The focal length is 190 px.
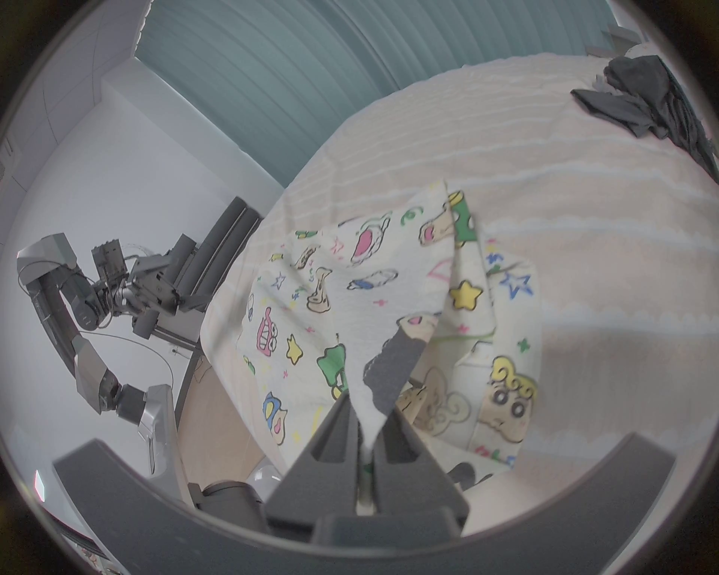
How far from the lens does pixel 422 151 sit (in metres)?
0.278

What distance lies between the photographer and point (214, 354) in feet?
1.184

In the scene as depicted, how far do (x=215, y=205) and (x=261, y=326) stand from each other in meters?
2.170

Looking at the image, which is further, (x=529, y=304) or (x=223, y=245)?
(x=223, y=245)

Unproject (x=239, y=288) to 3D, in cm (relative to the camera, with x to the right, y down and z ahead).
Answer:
(-30.9, -0.1, 44.9)

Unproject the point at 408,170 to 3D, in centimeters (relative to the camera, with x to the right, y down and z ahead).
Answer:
(7.7, -18.3, 26.8)

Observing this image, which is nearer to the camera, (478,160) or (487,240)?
(487,240)

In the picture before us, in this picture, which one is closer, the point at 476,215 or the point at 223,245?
the point at 476,215

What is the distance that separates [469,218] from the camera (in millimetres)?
130

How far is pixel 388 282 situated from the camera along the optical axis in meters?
0.134

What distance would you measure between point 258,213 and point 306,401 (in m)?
2.262

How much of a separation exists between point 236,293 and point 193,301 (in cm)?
17.7

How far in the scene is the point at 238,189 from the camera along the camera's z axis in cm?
170.6

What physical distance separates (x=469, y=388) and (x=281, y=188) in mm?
2526

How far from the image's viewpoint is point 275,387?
0.484ft

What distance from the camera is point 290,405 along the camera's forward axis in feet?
0.419

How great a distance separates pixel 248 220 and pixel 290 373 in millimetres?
2148

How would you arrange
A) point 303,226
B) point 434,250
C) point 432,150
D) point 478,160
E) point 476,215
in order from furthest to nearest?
point 303,226 > point 432,150 > point 478,160 > point 476,215 > point 434,250

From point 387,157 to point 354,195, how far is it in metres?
0.116

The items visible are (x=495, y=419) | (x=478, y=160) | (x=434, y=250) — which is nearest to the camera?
(x=495, y=419)

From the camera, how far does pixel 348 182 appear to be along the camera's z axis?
369 millimetres

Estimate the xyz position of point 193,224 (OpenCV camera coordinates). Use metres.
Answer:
(-1.647, -0.633, 1.502)

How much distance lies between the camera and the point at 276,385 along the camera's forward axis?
0.148 meters
